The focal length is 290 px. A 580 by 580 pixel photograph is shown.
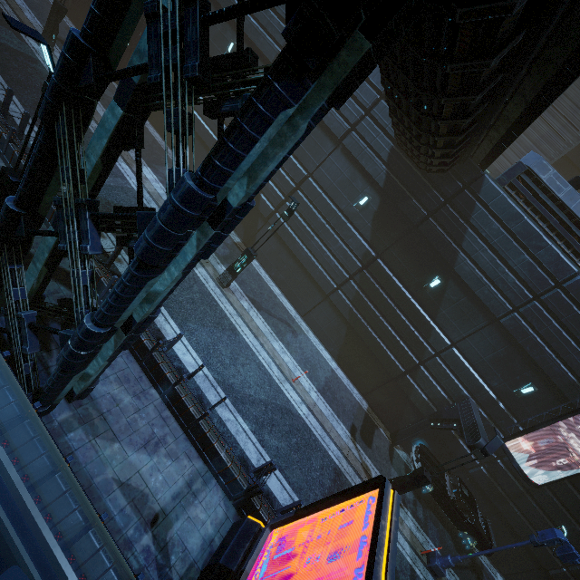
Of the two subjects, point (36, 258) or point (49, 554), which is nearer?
point (49, 554)

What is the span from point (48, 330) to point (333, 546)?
10.7 metres

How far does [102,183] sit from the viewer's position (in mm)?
5668

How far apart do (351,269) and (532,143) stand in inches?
683

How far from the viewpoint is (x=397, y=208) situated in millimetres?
15070

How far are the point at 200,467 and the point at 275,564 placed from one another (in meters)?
3.27

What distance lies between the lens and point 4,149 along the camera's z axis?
31.9 feet

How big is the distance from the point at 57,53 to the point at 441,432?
102 ft

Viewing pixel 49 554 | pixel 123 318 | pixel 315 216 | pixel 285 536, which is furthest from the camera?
pixel 315 216

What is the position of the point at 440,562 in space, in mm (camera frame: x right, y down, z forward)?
(6297, 11364, 12102)

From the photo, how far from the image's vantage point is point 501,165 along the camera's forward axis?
21688mm

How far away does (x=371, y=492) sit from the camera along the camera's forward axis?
5938 millimetres

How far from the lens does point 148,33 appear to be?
133 inches

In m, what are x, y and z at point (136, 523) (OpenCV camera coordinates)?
(-3.42, 5.20, 6.46)

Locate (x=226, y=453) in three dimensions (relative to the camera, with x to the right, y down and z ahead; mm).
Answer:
(-1824, 4671, 8281)

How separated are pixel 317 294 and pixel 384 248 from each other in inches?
184

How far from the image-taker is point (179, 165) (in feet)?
11.4

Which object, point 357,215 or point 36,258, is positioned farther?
point 357,215

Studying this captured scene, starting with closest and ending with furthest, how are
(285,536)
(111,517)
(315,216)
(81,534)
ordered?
(81,534) → (111,517) → (285,536) → (315,216)

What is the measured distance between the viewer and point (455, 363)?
15000 millimetres

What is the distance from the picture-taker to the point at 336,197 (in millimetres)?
16203

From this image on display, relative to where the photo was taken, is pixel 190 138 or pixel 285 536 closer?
pixel 285 536

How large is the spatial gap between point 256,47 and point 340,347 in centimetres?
1796
